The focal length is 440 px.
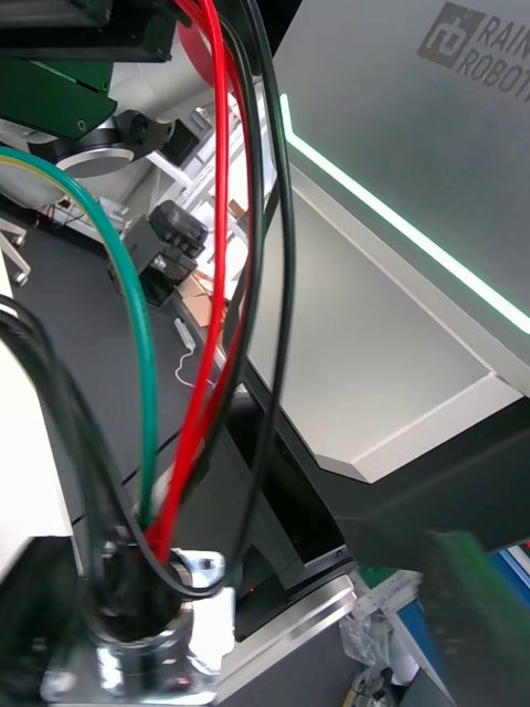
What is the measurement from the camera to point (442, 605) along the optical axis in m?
0.098

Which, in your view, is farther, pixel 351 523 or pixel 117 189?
pixel 117 189

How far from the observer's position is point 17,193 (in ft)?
5.701

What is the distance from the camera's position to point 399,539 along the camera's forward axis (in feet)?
0.600

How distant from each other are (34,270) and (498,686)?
257.8 cm

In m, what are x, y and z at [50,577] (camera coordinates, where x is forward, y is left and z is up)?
(0.093, 0.046, -0.049)

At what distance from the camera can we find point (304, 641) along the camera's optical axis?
0.965 feet

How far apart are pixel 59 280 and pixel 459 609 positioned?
264.0 cm

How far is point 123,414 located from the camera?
1.956m

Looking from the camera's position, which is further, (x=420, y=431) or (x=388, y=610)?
(x=388, y=610)

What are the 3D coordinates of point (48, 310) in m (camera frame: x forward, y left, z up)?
(2.106, 1.041, 0.200)

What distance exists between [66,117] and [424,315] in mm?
140

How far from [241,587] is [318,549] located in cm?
8.5

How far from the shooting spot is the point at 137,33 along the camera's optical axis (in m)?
0.087

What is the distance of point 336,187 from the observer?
0.591ft

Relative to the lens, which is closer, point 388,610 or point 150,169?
point 388,610

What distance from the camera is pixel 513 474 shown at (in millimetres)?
148

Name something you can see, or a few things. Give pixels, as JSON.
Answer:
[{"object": "red wire", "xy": [222, 222]}, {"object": "green wire", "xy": [147, 365]}]
